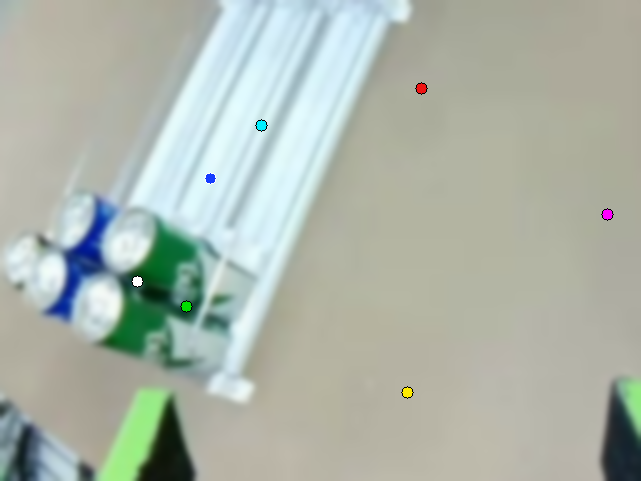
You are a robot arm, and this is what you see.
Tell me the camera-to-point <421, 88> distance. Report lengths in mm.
642
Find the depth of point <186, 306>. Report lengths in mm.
599
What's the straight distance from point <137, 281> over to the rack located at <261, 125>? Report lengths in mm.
222
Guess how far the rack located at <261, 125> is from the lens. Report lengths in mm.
718
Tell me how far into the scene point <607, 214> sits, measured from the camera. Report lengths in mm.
524
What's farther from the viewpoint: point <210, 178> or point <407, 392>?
point <210, 178>
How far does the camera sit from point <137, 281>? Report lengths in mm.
562
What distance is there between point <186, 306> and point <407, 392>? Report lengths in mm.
180
